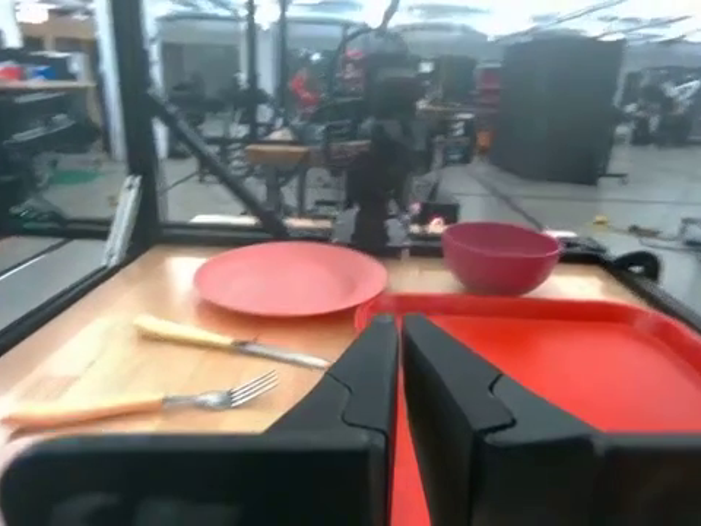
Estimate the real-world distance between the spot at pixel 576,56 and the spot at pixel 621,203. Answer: 156 centimeters
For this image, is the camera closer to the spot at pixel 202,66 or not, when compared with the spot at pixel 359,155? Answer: no
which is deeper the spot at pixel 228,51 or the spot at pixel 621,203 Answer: the spot at pixel 621,203
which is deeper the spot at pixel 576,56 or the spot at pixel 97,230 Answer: the spot at pixel 576,56
